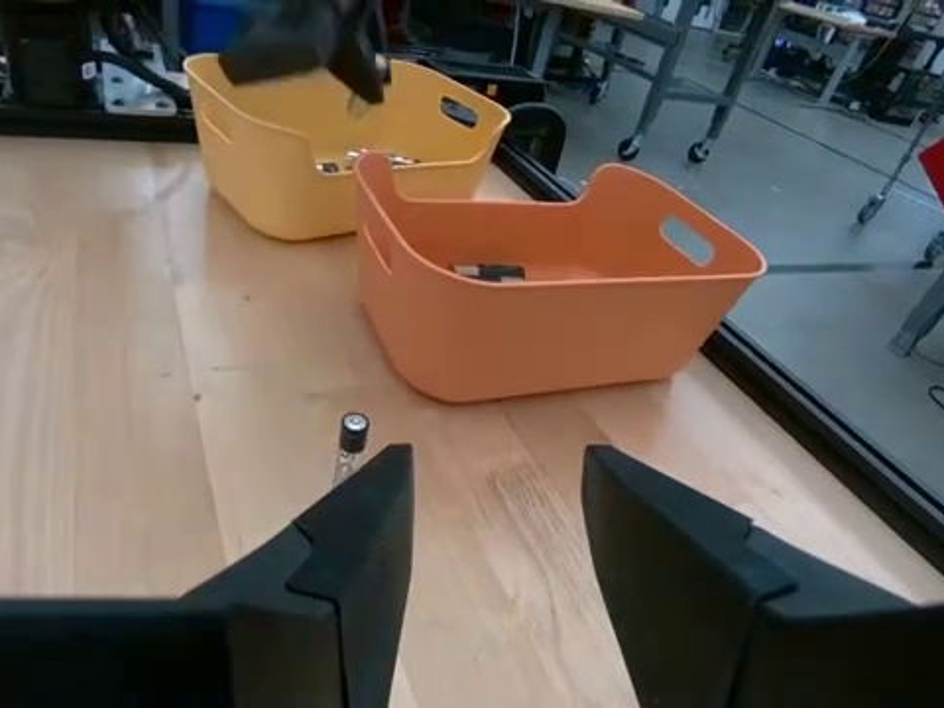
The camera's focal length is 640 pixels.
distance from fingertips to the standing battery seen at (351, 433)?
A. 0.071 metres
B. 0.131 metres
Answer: B
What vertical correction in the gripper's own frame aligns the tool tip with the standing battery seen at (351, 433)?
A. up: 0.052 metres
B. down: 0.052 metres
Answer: B
